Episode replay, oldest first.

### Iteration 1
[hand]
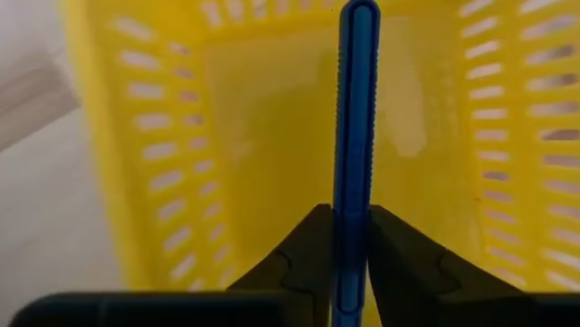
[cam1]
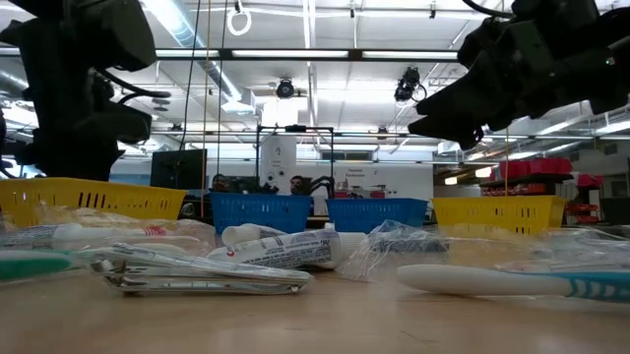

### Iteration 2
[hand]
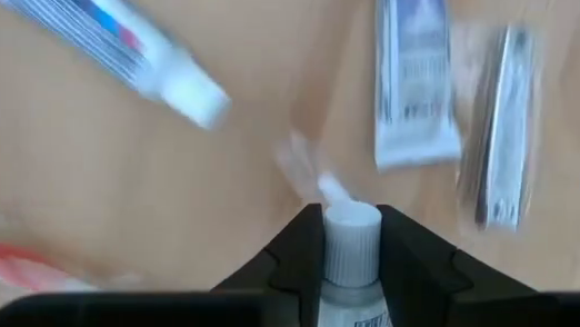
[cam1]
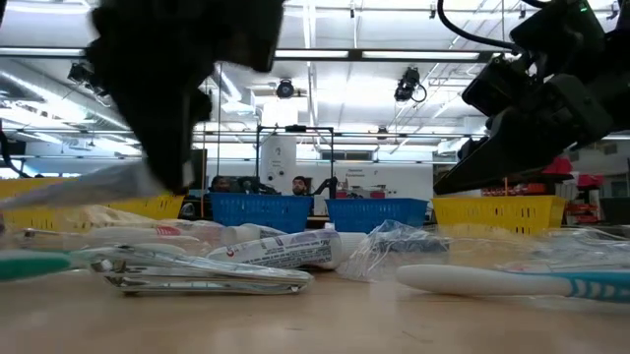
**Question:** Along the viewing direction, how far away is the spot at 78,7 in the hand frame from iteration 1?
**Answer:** 0.068 m

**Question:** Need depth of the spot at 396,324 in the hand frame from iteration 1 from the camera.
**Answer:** 0.076 m

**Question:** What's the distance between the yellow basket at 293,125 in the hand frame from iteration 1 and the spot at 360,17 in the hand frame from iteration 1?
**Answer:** 0.048 m

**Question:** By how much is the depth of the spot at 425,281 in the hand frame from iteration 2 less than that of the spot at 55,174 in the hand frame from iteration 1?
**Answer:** 0.062 m

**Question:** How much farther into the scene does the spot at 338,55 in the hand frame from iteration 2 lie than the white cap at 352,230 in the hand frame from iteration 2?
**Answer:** 0.051 m

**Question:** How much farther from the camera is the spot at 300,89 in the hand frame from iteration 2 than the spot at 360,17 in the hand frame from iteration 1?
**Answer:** 0.057 m

